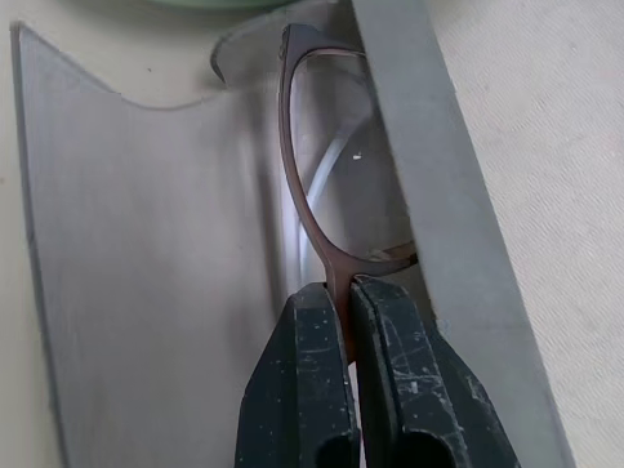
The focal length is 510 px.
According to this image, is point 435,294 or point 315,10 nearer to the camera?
point 435,294

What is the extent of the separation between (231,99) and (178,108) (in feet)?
0.053

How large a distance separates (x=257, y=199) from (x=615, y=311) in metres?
0.088

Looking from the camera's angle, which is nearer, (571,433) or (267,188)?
(571,433)

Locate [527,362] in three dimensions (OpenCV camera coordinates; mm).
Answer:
(40, 24, 96)

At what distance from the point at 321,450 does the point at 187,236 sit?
8.4 centimetres

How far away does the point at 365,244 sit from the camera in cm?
12.9

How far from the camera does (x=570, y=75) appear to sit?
0.124 meters

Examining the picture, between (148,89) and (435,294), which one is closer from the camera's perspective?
(435,294)

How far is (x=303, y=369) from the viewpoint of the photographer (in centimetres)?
7.0

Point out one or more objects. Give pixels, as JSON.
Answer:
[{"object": "glasses", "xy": [320, 185]}]

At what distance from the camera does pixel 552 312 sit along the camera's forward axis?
0.113 metres

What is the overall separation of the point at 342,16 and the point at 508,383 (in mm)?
94

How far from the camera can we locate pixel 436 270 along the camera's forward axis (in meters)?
0.100

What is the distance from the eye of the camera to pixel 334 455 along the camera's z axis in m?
0.062

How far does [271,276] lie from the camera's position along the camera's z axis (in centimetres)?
13.3

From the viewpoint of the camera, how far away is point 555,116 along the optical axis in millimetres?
123

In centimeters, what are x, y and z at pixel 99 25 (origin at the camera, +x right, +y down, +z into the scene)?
(-6.8, -6.7, 15.9)
